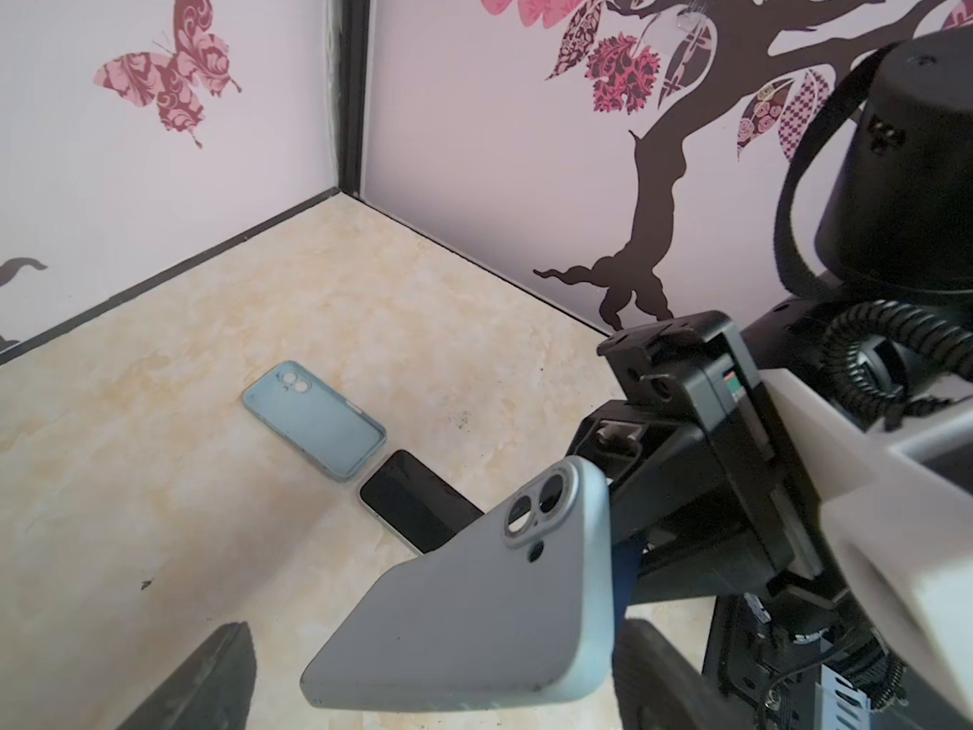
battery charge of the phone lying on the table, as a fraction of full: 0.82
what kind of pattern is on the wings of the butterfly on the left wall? the wings have a pink and dark red floral pattern.
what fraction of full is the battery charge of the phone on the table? the phone's battery charge is 0.82 of full.
The empty pale blue case at (314,420) is to the right of the end effector, true? no
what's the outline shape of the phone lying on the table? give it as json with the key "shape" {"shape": "rounded rectangle"}
Looking down the gripper's axis, how far ahead of the tips is the empty pale blue case at (314,420)? Answer in a sentence. The forward distance from the fingertips along the gripper's axis to the empty pale blue case at (314,420) is 37.7 cm.
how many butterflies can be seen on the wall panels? there is one butterfly in view.
Along the gripper's pointing direction, would the black phone at (416,500) lie beyond a 10 cm advance? yes
